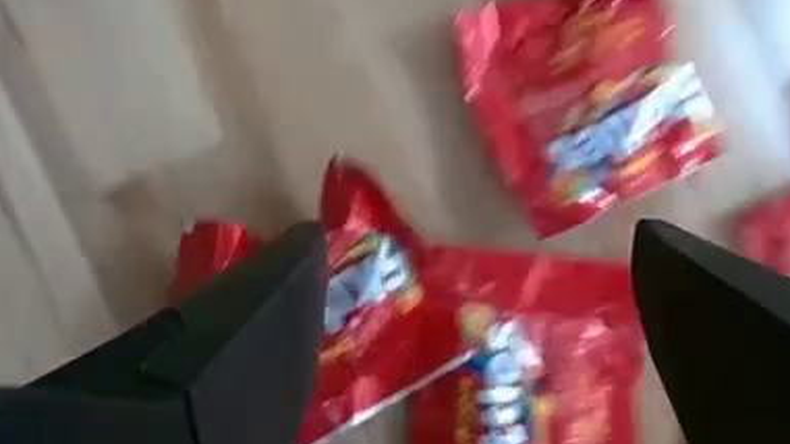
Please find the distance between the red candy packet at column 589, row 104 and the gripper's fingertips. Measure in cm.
~10.2 centimeters
